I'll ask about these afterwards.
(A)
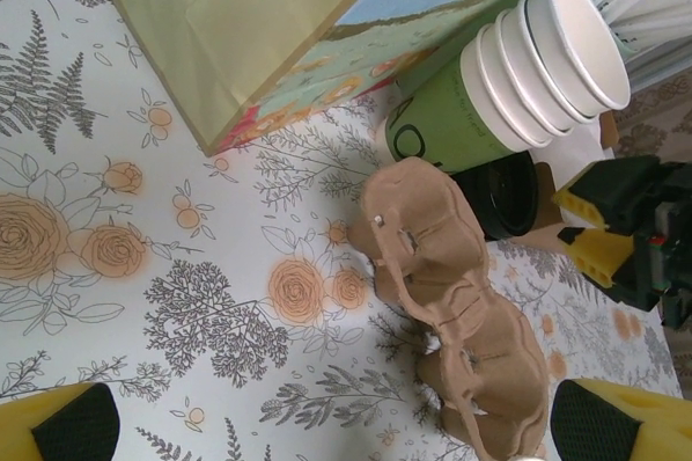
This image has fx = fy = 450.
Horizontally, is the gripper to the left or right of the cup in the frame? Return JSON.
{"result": "left"}
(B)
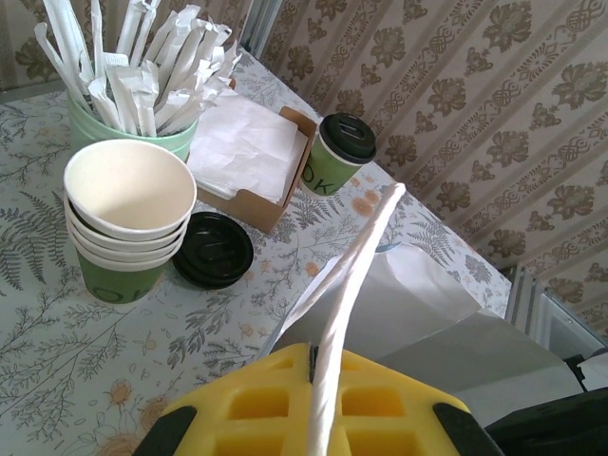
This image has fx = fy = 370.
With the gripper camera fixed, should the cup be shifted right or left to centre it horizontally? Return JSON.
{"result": "right"}
